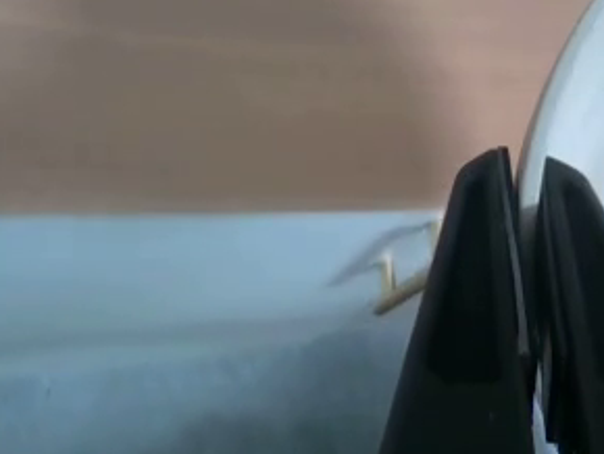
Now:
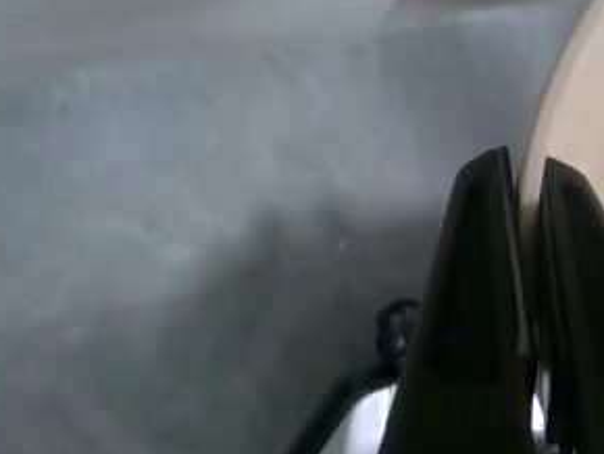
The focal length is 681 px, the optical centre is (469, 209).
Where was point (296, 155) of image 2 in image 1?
[214, 387]
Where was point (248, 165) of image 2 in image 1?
[176, 397]
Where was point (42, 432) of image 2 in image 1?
out of view
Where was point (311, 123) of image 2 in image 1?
[226, 362]
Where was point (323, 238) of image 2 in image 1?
[233, 452]
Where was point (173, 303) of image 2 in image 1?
out of view
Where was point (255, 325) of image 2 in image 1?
out of view
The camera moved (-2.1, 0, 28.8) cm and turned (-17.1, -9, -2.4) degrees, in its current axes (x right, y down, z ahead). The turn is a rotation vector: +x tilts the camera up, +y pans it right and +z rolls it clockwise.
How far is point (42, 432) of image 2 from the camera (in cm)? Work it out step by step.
In image 1: out of view, so can't triangulate
Depth by eye ≈ 63.6 cm
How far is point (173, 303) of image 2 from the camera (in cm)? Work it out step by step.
In image 1: out of view, so can't triangulate
Depth by eye ≈ 66.5 cm
